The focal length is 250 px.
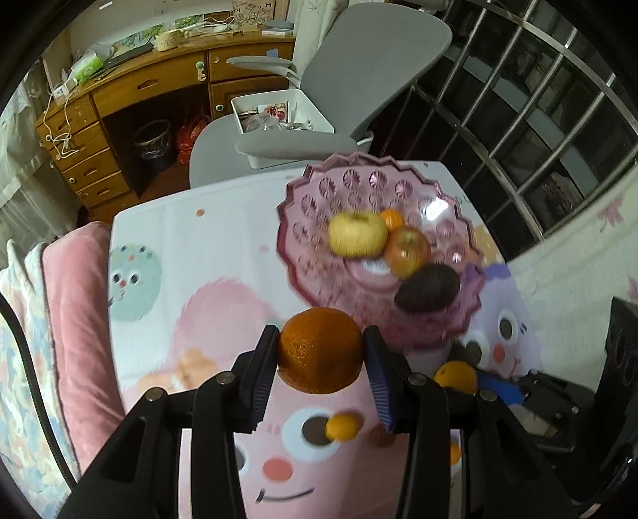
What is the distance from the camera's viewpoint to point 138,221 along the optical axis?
0.974 ft

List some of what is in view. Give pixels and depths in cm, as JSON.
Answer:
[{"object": "dark avocado", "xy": [429, 288], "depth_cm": 25.0}, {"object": "cartoon-print tablecloth", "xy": [180, 248], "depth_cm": 29.4}, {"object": "red apple", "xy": [409, 252], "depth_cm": 28.0}, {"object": "white bin", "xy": [279, 112], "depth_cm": 68.4}, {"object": "pink scalloped plate", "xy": [315, 188], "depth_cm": 30.3}, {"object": "yellow apple", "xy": [357, 234], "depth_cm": 27.1}]

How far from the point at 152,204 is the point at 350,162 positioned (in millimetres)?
309

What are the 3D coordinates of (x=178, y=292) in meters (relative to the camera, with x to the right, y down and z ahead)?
(-0.174, 0.026, 0.270)

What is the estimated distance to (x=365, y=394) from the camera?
259mm

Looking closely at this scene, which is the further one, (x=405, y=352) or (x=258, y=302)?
(x=258, y=302)

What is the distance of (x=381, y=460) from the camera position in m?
0.225

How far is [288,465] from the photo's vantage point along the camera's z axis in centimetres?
21.1

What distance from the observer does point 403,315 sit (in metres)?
0.278

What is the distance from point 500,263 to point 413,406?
1.495 feet

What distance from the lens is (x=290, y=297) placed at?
0.964ft

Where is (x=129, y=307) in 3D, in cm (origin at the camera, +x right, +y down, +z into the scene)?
(-24.4, 4.8, 24.8)

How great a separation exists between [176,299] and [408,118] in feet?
2.676

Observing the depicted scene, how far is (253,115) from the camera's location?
2.130 feet

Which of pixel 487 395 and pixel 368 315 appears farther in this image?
pixel 368 315

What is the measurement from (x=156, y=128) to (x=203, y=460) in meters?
1.535

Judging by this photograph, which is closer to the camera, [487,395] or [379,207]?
[487,395]

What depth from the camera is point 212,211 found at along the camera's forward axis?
1.063 feet
